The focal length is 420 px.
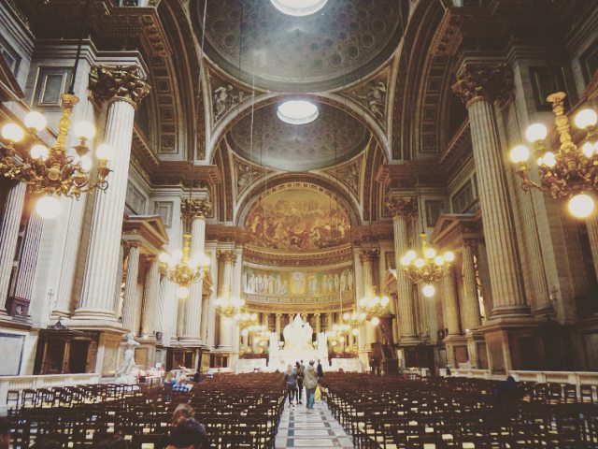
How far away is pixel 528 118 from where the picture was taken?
11.3 meters

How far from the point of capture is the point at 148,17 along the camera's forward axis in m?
11.9

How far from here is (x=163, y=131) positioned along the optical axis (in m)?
20.1

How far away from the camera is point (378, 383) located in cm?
1148

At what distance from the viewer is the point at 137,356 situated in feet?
52.8

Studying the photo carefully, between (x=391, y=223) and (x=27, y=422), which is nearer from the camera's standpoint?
(x=27, y=422)

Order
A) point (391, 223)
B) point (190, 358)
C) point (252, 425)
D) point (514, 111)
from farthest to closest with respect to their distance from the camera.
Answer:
point (391, 223), point (190, 358), point (514, 111), point (252, 425)

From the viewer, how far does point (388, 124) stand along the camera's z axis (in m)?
22.5

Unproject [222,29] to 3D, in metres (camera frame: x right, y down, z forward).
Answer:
(-3.94, -10.09, 21.75)

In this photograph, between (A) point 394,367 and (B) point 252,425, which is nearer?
(B) point 252,425

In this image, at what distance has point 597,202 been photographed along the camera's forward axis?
9.73 meters

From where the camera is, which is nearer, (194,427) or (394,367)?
(194,427)

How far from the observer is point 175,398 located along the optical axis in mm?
7215

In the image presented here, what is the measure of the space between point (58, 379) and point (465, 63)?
13.2 m

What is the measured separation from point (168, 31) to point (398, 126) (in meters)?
12.0

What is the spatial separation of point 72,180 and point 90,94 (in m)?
6.01

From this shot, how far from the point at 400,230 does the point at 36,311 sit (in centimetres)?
1670

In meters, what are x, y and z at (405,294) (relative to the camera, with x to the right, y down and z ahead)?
(5.35, 3.48, 21.00)

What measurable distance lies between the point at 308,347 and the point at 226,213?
12067 millimetres

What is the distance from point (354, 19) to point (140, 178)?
45.8 feet

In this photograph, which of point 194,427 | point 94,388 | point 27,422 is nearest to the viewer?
point 194,427

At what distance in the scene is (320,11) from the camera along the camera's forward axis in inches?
907

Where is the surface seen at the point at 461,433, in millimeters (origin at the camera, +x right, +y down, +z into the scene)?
(1521, 1959, 3941)
